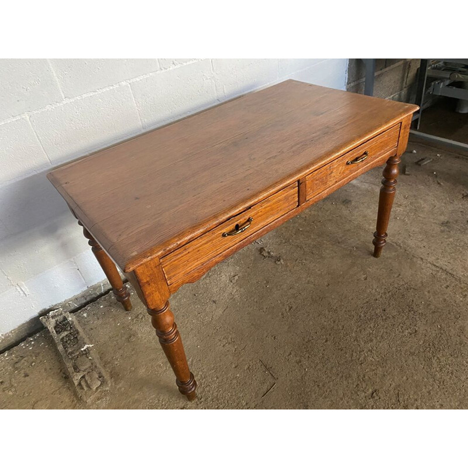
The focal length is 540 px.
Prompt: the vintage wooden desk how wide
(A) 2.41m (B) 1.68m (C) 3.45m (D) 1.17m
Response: D

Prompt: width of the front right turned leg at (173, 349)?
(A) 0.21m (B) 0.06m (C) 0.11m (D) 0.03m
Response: B

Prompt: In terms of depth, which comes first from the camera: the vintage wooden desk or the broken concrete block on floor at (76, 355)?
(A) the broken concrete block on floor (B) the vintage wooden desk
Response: B

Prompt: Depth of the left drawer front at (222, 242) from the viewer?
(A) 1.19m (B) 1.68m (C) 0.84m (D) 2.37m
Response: B

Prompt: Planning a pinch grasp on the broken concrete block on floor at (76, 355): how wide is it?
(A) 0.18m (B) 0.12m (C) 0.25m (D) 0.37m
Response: B

